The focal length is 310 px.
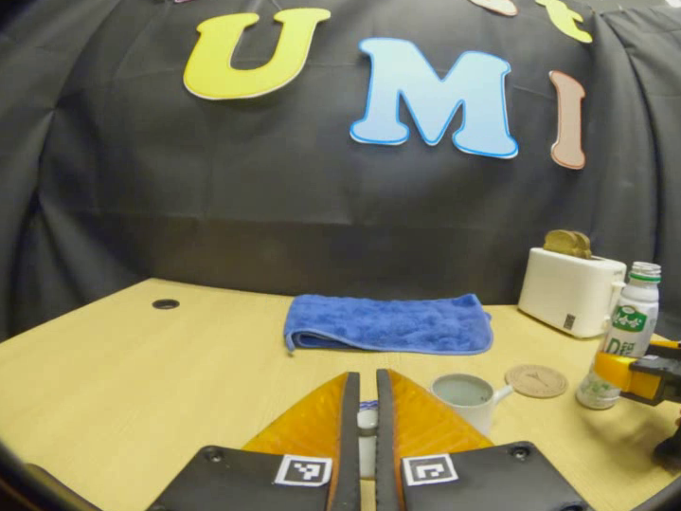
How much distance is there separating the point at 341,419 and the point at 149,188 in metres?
0.755

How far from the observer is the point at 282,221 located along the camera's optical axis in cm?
66.1

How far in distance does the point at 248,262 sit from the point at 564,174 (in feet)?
2.829

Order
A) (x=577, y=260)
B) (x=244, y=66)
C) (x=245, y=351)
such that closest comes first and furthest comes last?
(x=245, y=351)
(x=577, y=260)
(x=244, y=66)

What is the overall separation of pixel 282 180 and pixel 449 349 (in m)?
0.510

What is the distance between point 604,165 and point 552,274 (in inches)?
19.69

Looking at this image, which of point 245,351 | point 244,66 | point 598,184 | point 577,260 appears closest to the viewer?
point 245,351

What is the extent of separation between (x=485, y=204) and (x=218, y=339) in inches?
25.36

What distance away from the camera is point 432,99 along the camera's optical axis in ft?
2.022

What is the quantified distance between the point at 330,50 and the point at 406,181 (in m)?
0.439

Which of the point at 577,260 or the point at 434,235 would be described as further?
the point at 434,235

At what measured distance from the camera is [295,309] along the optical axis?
0.553 m

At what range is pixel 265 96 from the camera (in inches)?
24.38

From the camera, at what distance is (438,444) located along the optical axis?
76 mm

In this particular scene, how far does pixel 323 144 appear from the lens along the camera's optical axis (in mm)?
639

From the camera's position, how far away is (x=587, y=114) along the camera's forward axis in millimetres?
608

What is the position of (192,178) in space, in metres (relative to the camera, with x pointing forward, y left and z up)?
(0.640, 0.352, 0.199)

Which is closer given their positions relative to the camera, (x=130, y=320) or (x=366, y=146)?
(x=130, y=320)

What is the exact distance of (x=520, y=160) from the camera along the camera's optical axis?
2.085 ft

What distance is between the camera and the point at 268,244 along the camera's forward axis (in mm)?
676

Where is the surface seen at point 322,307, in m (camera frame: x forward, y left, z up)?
(0.568, 0.035, -0.111)

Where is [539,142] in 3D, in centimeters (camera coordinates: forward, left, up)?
(62.8, -51.8, 33.6)
